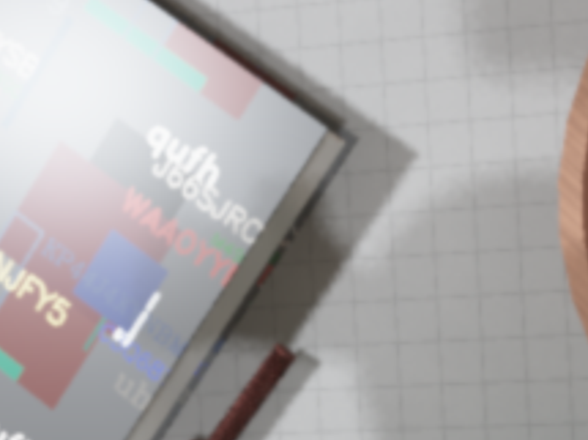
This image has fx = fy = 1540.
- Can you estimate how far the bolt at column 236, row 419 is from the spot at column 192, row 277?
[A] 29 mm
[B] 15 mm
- A
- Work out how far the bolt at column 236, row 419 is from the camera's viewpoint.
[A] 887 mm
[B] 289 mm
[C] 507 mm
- B
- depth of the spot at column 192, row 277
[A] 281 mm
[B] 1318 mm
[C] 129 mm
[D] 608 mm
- A
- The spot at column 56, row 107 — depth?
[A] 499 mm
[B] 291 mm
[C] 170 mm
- B
